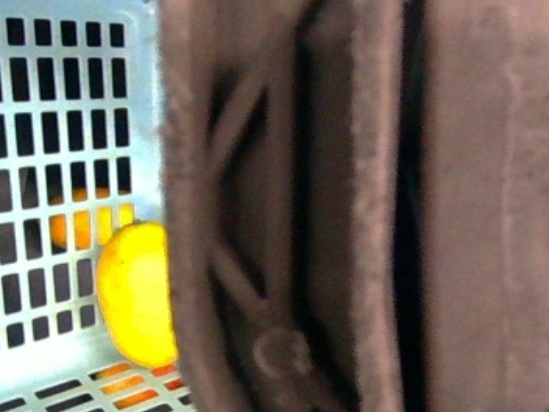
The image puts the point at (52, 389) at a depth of 0.33 m.
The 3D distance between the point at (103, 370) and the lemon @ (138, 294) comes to 0.05 m.
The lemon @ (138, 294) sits 0.33 m from the camera.
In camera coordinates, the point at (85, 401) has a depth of 0.32 m.
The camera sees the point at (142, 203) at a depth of 0.36 m.
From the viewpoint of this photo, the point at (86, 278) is 0.35 m away.
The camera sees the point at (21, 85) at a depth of 0.31 m.
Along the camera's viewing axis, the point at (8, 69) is 0.30 m out.
